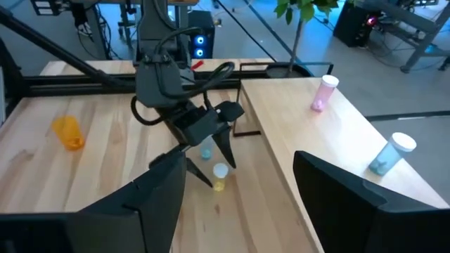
Along the approach direction, how far must the gripper still advance to reach the yellowish bottle at [221, 168]? [mm] Answer: Estimated 255 mm.
Based on this wrist cam shot, is the yellowish bottle at [221, 168] left of where the TCP is now? Answer: Yes.
Which direction and how far sideways to align the fingertips with the white cap at [403, 143]? [mm] Answer: From here, 209 mm right.
how far is the hand from the pink bottle at [330, 81] at the finger tips
[mm] Answer: The pink bottle at [330, 81] is 317 mm away.
After going 300 mm forward, am I still short of the white cap at [403, 143]? Answer: No.
